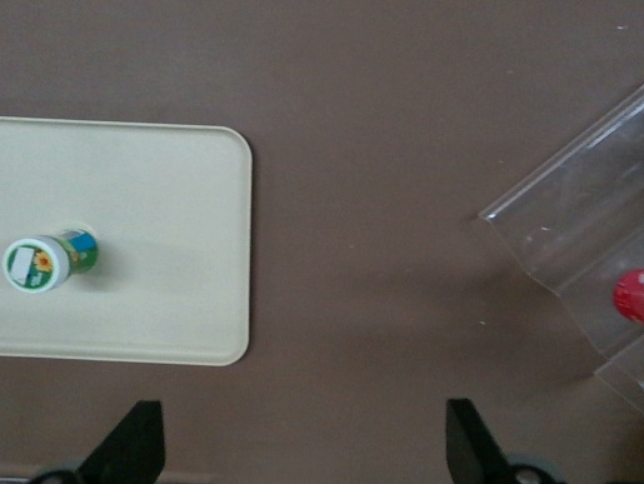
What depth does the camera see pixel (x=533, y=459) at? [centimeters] It's 57.5 centimetres away.
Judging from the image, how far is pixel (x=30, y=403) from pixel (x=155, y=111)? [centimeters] Straight line: 37.6 centimetres.
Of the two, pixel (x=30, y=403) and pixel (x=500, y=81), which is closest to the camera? Pixel (x=500, y=81) is closest.
